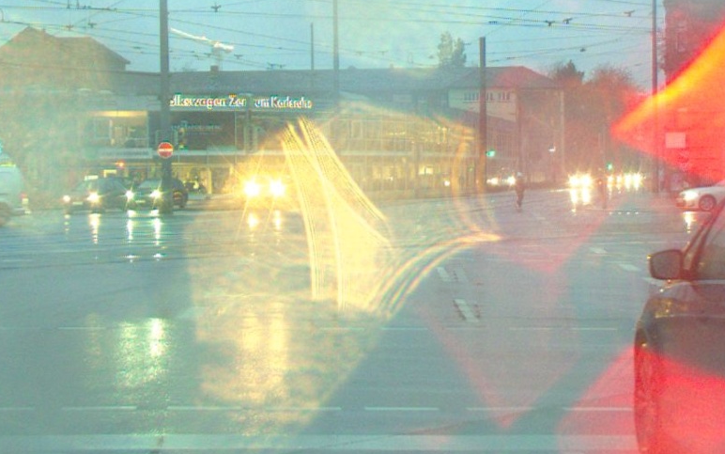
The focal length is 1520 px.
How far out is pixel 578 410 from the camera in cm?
1063

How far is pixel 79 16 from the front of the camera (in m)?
59.3

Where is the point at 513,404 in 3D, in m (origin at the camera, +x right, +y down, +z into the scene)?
(1.08, 1.21, 10.95)

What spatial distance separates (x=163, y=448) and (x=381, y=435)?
1.39 metres

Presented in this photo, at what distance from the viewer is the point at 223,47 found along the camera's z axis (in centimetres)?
6017

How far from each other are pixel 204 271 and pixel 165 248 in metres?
1.75

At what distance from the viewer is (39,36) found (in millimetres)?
59182

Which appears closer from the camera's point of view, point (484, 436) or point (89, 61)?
point (484, 436)

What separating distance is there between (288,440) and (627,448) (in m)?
2.03

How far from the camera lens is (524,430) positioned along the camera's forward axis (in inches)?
386

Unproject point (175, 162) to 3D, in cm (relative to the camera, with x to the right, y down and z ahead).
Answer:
(-747, -246, 6024)

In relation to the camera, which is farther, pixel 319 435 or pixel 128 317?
pixel 128 317

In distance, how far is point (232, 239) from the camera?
60519mm

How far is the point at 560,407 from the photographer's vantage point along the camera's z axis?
10631 millimetres

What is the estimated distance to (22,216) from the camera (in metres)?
49.1

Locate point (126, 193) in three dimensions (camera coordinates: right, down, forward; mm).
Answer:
(-9394, -1274, 59975)

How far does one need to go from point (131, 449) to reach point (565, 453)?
2.56 meters

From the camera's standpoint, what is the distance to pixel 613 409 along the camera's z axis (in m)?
10.7

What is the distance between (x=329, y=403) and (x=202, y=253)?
50315 millimetres

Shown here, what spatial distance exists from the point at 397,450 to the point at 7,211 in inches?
1642
